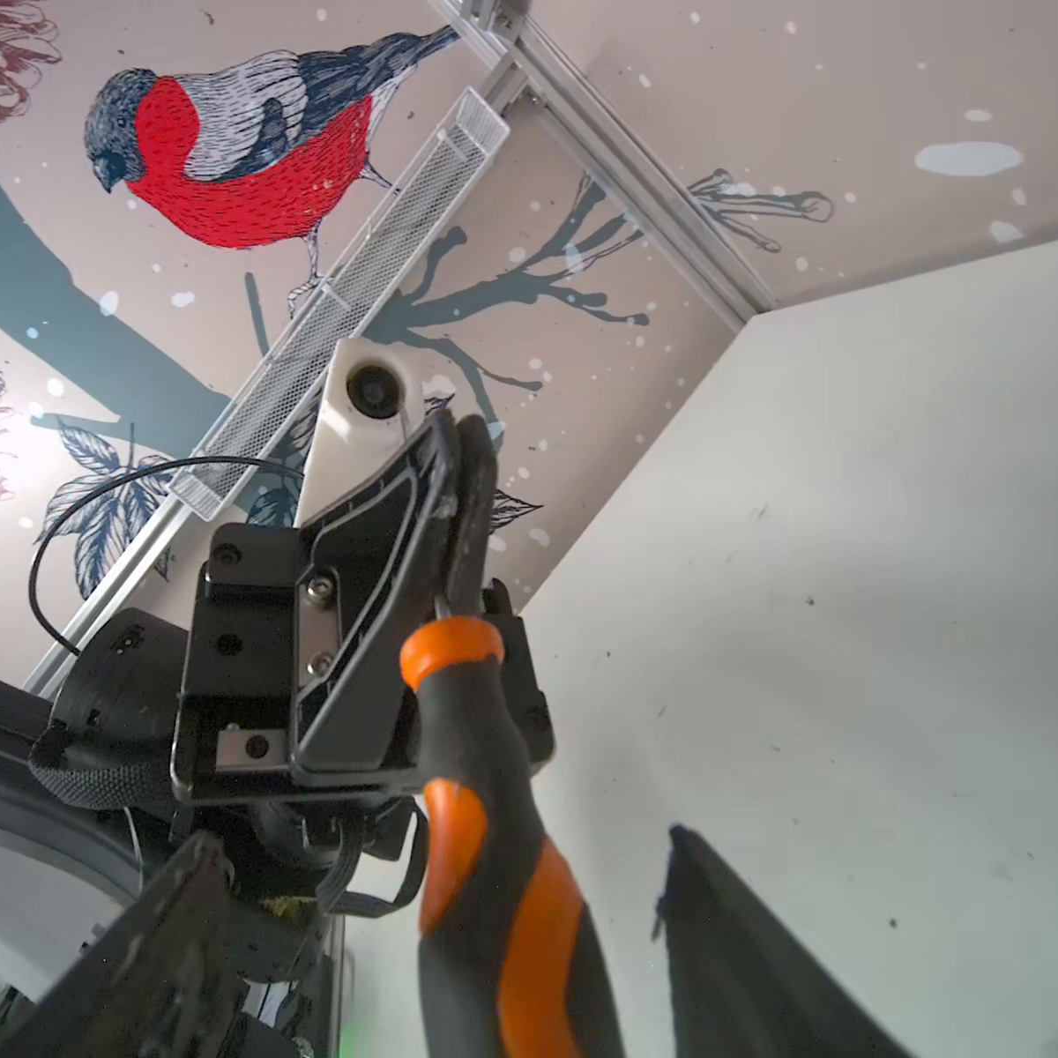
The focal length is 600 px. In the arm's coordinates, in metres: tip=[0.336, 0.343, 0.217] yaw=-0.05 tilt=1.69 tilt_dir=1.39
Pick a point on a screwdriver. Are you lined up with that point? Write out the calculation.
Screwdriver: at (482, 915)
Spot straight below the gripper: (439, 859)
Offset right in the picture ≈ 0.008 m
Offset up in the picture ≈ -0.015 m
Picture right, in the arm's axes = (cos(yaw), sin(yaw)) = (cos(-0.05), sin(-0.05)) = (0.999, -0.050)
Picture up, in the arm's axes = (-sin(yaw), cos(yaw)) = (0.050, 0.999)
Move = offset right × picture right + offset up × picture up = 0.008 × (0.999, -0.050) + (-0.015) × (0.050, 0.999) = (0.007, -0.015) m
Goal = tip + move = (0.336, 0.343) + (0.007, -0.015) = (0.343, 0.328) m
Distance to move = √(0.007² + (-0.015)²) = 0.017 m
Lined up (within 0.02 m)? 0.017 < 0.02, so yes
